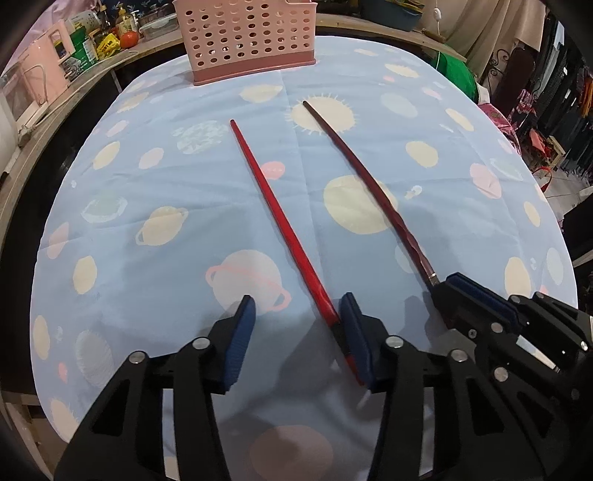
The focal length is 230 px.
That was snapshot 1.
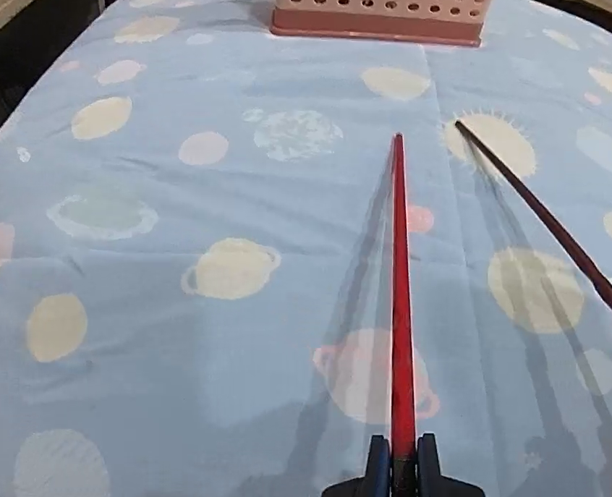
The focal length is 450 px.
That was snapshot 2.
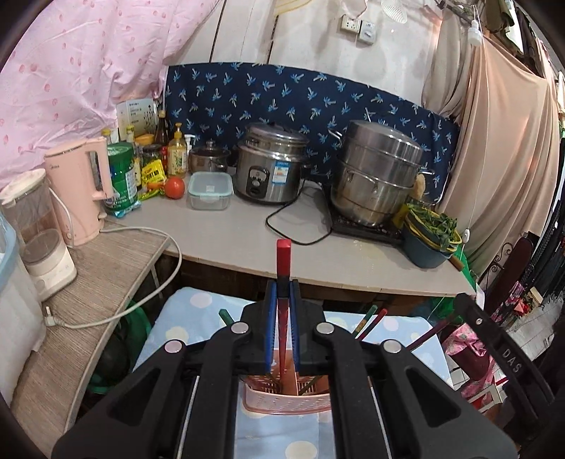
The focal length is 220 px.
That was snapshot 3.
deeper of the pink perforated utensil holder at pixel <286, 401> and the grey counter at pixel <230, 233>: grey counter
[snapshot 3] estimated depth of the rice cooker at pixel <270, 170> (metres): 0.664
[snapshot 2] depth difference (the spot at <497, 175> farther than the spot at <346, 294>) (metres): 0.051
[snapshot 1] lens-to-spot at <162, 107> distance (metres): 0.220
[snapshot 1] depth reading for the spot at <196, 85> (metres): 0.242
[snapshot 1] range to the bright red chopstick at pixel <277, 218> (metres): 0.146
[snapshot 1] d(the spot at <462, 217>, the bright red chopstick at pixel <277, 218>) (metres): 0.145
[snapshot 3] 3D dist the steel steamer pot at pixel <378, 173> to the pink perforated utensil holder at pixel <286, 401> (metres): 0.590
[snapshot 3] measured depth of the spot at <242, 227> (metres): 0.616
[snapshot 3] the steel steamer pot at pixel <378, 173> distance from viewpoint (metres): 0.572
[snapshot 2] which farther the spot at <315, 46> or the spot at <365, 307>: spot at <315, 46>
